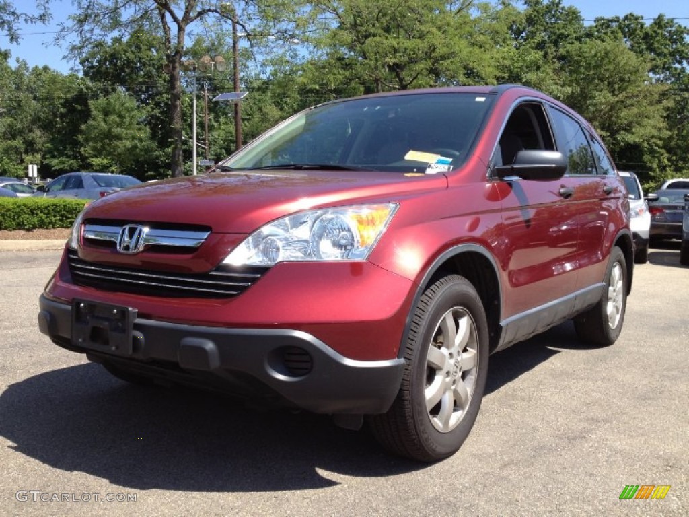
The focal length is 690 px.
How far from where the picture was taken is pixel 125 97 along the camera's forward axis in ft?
167

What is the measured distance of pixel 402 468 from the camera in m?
3.06

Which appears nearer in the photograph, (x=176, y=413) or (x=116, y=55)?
(x=176, y=413)

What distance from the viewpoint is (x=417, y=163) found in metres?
3.52

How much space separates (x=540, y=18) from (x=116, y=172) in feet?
113

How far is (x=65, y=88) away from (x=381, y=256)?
60632 millimetres

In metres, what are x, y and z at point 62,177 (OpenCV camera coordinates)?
(-7.75, -2.23, 18.81)

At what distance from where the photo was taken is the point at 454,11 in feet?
69.9

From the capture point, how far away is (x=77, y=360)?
15.4 feet

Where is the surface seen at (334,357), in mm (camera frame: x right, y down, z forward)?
(-37, 373, 2590)

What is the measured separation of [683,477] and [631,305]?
197 inches

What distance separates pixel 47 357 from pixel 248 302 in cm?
280

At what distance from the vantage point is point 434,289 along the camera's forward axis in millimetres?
2965

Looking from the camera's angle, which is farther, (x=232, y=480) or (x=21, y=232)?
(x=21, y=232)

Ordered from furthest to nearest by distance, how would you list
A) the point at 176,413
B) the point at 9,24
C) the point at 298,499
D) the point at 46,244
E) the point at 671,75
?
the point at 671,75
the point at 9,24
the point at 46,244
the point at 176,413
the point at 298,499

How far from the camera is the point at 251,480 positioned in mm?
2910

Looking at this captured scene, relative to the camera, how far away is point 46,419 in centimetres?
356

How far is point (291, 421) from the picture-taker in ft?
12.0

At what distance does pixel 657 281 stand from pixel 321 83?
13.9 metres

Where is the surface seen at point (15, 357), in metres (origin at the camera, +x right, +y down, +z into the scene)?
(-2.28, 0.68, 4.75)

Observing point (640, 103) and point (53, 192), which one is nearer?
point (53, 192)

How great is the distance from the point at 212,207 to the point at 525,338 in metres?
2.07

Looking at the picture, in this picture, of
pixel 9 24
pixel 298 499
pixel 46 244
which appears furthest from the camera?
pixel 9 24
